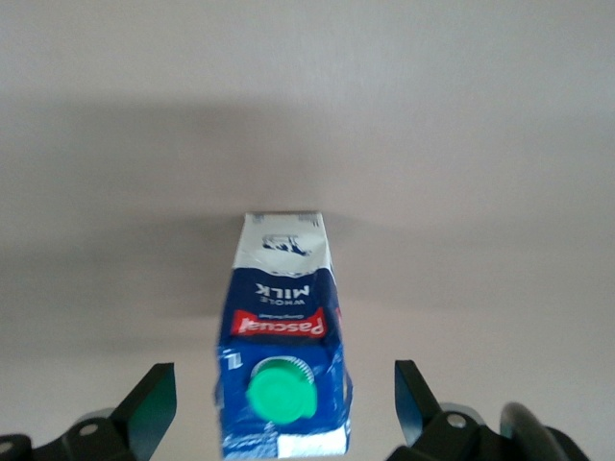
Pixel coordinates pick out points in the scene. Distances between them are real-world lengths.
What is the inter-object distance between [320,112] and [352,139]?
3.9 cm

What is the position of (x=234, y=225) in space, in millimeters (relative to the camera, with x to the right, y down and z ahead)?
(-74, -7, 369)

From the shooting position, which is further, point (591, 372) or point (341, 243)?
point (591, 372)

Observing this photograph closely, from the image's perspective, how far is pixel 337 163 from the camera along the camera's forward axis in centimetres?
35.7

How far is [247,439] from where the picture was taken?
0.198 m

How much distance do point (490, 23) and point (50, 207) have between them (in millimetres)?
435

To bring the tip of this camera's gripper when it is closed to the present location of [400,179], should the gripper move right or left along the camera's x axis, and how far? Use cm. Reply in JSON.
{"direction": "right", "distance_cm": 10.0}

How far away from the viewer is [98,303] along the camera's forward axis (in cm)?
38.4

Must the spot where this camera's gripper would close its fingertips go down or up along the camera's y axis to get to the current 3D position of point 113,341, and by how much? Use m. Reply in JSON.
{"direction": "down", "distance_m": 0.059}

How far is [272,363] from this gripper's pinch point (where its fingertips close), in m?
0.030

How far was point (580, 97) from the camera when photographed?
14.08 inches

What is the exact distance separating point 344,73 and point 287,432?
284 millimetres

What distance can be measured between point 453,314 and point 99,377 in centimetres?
41.1

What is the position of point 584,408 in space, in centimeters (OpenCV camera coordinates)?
(38.1, 24.5, 51.2)

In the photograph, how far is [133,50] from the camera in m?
0.307

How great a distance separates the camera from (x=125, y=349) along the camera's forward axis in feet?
1.330

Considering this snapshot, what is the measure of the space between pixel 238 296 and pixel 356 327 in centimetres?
22.3

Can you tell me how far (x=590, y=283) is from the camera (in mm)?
437

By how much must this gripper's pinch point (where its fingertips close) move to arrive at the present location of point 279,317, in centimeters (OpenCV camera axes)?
(-0.7, -0.9, 5.6)

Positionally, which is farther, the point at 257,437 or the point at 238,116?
the point at 238,116

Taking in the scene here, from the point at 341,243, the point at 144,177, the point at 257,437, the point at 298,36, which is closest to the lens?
the point at 257,437

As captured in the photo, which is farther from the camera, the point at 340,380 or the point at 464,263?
the point at 464,263

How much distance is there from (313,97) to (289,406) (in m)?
0.256

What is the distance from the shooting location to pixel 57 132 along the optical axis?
323 millimetres

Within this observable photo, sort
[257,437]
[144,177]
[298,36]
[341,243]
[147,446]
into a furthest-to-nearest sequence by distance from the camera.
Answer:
[341,243] → [144,177] → [298,36] → [257,437] → [147,446]

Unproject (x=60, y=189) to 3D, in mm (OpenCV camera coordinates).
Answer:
(-230, -39, 340)

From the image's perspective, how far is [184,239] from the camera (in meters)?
0.369
